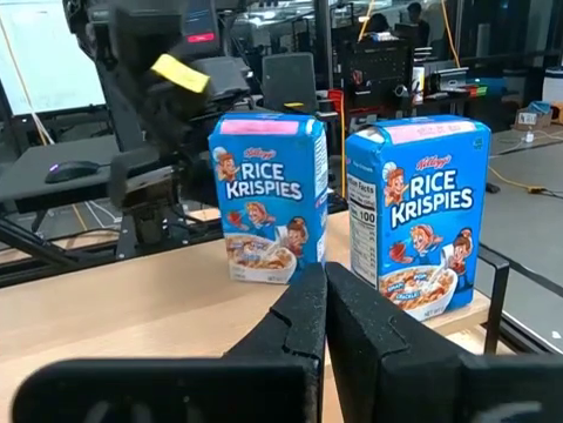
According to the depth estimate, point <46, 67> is 2.91 m from the camera.
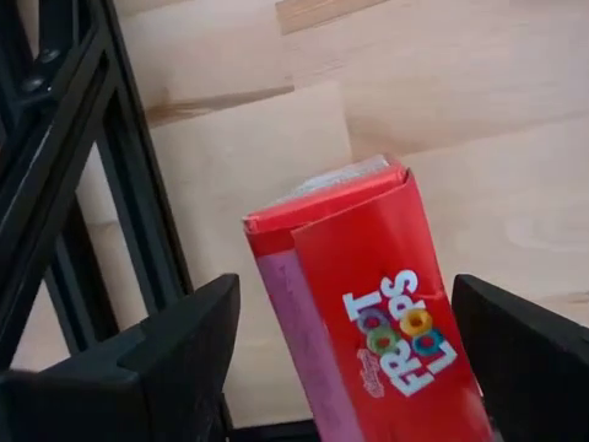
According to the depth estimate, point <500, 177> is 0.20 m from the camera.
